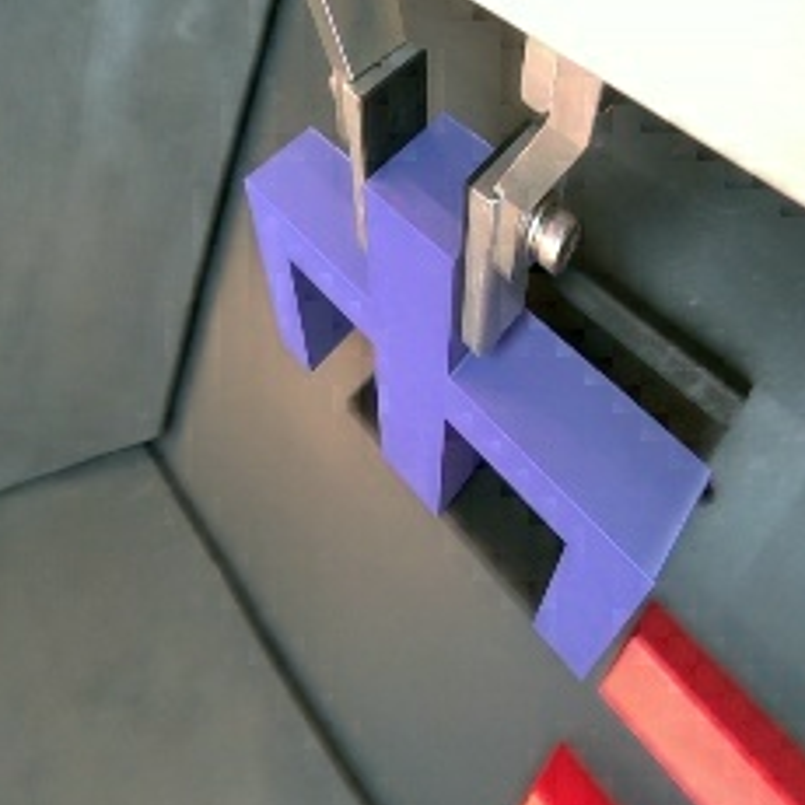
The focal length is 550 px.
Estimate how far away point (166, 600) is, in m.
0.337
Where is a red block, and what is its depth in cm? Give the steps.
Location: (698, 722)
Edges: (679, 783), (753, 709)
Span in the image = sqrt((753 - 679)^2 + (783 - 709)^2) = 105 px
Real span: about 3.2 cm
Depth = focal length * real span / span in the image = 550 * 3.2 / 105 = 16.8 cm
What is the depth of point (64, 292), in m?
0.331
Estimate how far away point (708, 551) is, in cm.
19.1
